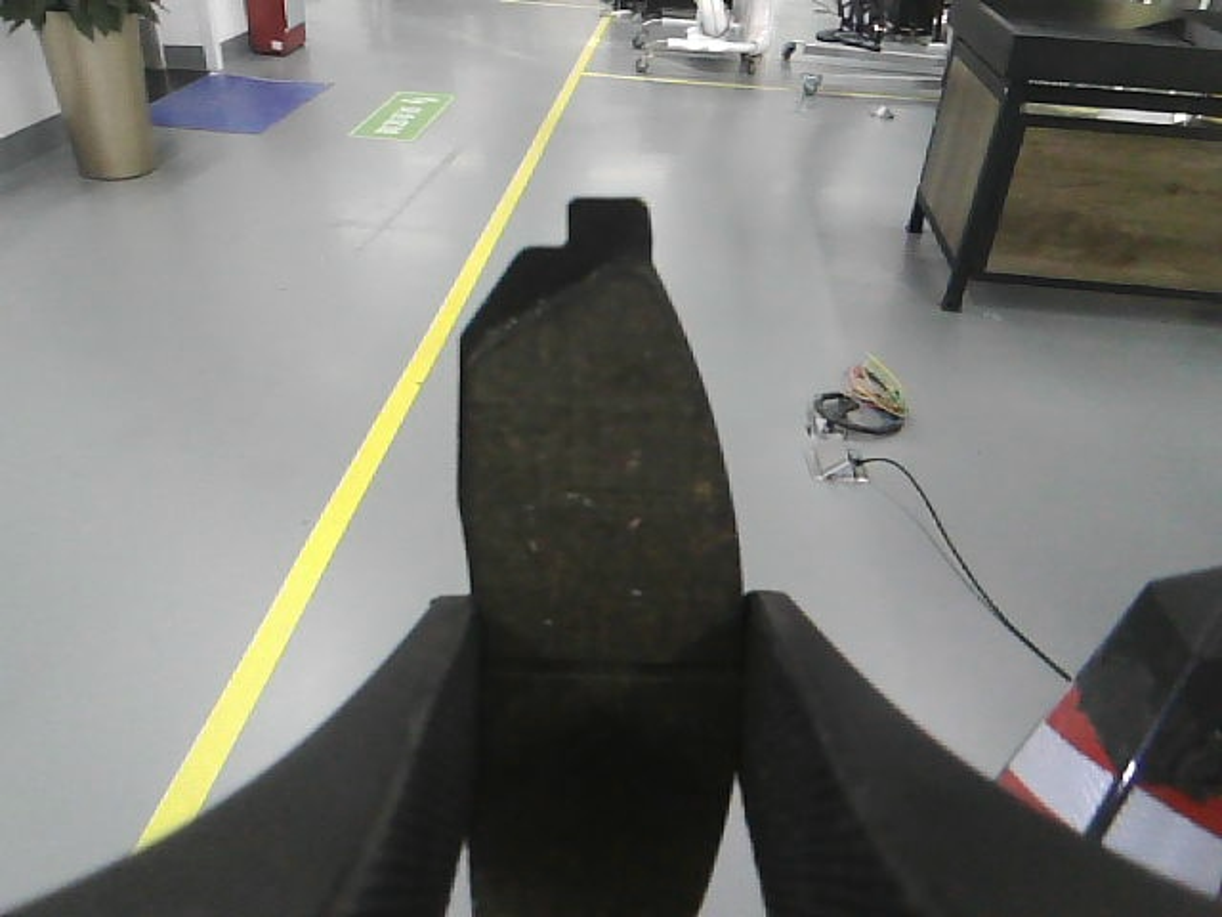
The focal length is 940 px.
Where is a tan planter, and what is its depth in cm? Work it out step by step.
Position in the image: (96, 75)
Edges: (90, 40), (108, 178)
Span in the image = √((108 - 90)² + (178 - 40)²) = 139 px
True span ≈ 43.6 cm
Depth = focal length × true span / span in the image = 940 × 43.6 / 139 = 294.8 cm
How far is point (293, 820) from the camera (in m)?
0.072
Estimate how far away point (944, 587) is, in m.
1.684
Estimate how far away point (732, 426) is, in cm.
209.9
